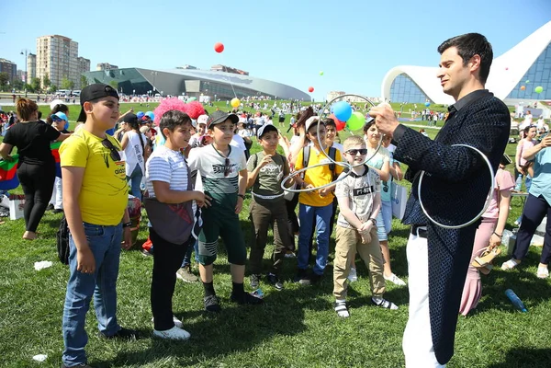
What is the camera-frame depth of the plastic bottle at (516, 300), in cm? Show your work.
Edges: (506, 289), (525, 312)
True size parallel to the image plane: about 36.8 cm
Apparent size = sqrt((525 - 506)^2 + (312 - 289)^2) = 30 px
Focal length: about 370 px
Depth = focal length * true size / apparent size = 370 * 36.8 / 30 = 453.9 cm
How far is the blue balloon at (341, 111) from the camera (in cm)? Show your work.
Edges: (342, 100), (342, 121)
True size parallel to the image plane: about 32.0 cm
Apparent size = 121 - 100 = 21 px
Depth = focal length * true size / apparent size = 370 * 32.0 / 21 = 563.8 cm
